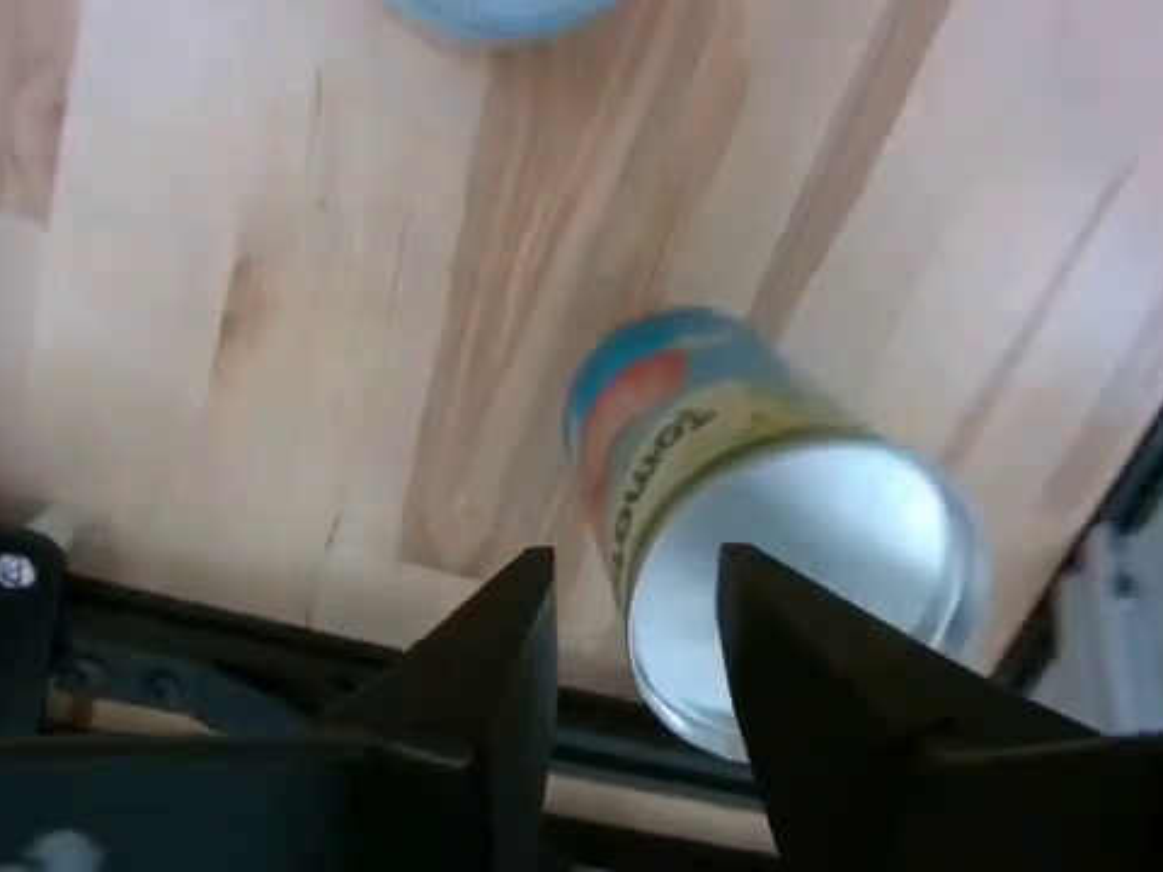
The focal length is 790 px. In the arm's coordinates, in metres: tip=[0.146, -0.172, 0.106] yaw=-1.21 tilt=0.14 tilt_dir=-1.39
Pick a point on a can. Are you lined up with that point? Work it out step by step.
Can: at (720, 456)
Spot straight below the gripper: (544, 357)
Error right in the image ≈ 0.023 m
Error up in the image ≈ 0.003 m
Image right, in the arm's axes = (cos(yaw), sin(yaw)) = (cos(-1.21), sin(-1.21)) = (0.353, -0.936)
Image up, in the arm's axes = (-sin(yaw), cos(yaw)) = (0.936, 0.353)
Move = error right × image right + error up × image up = 0.023 × (0.353, -0.936) + 0.003 × (0.936, 0.353) = (0.011, -0.020) m
New position = tip + move = (0.146, -0.172) + (0.011, -0.020) = (0.157, -0.192) m
Distance to move = √(0.011² + (-0.020)²) = 0.023 m
Lined up (within 0.02 m)? 0.023 ≥ 0.02, so no
